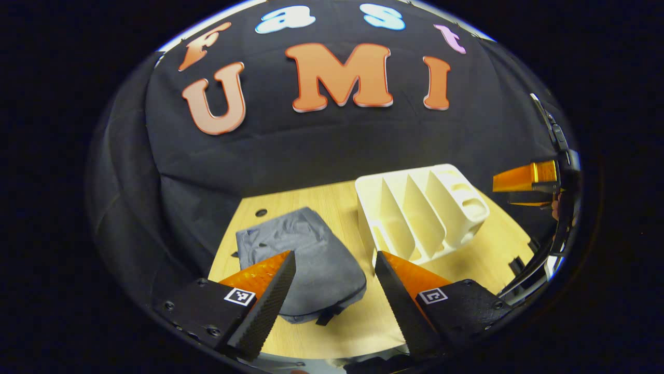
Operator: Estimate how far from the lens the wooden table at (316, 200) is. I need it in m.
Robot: ~0.715 m
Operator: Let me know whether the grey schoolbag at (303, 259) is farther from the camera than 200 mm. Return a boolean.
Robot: true
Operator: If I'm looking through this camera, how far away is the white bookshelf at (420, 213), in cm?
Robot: ~42.4 cm
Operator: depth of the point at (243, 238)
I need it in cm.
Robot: ~51.1 cm
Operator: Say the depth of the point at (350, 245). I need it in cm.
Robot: ~48.6 cm
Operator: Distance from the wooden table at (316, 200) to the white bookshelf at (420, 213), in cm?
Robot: ~43.6 cm
